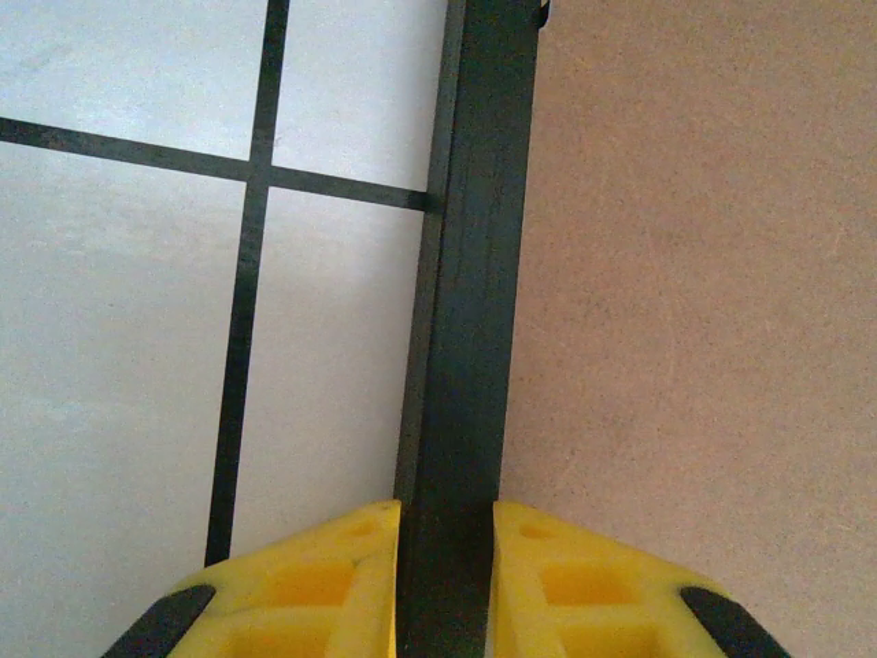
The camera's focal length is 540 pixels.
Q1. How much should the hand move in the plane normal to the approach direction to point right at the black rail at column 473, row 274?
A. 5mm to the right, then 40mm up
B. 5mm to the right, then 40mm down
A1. A

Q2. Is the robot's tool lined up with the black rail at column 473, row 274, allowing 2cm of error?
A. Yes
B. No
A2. B

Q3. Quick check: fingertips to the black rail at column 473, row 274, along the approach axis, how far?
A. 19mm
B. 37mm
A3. A

